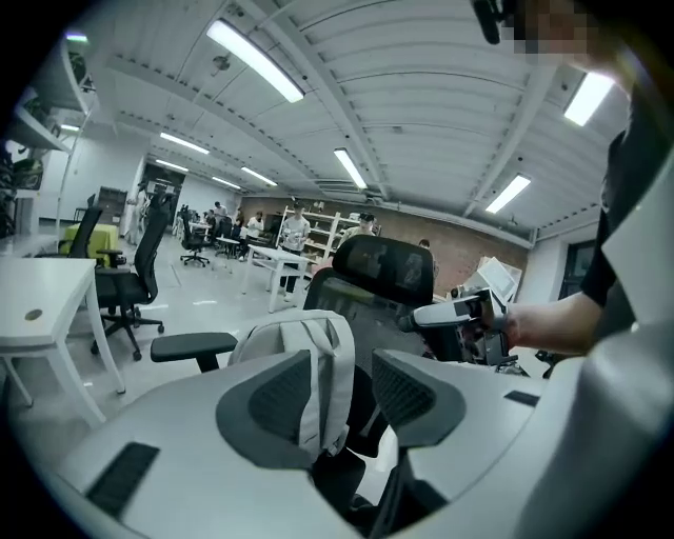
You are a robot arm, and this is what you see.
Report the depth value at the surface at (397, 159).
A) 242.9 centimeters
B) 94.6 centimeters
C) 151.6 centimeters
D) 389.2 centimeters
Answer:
A) 242.9 centimeters
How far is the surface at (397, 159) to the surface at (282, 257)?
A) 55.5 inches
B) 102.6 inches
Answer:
B) 102.6 inches
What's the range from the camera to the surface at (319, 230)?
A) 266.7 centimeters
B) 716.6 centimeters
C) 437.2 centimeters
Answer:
C) 437.2 centimeters
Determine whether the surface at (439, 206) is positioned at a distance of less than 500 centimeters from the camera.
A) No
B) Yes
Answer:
B) Yes
